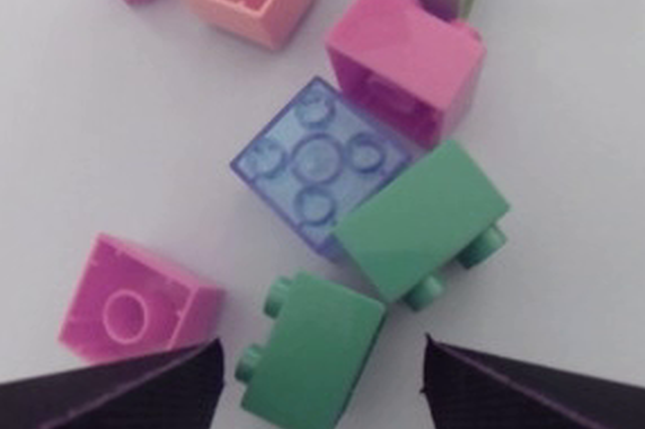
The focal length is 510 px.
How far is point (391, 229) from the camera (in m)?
0.100
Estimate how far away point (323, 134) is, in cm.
11.8
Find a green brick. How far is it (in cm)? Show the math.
Location: (305, 360)
Edges: (275, 424), (336, 285)
Span in the image = √((336 - 275)² + (424 - 285)²) = 152 px
Real span ≈ 3.1 cm
Depth = focal length × real span / span in the image = 510 × 3.1 / 152 = 10.4 cm
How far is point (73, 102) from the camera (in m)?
0.155
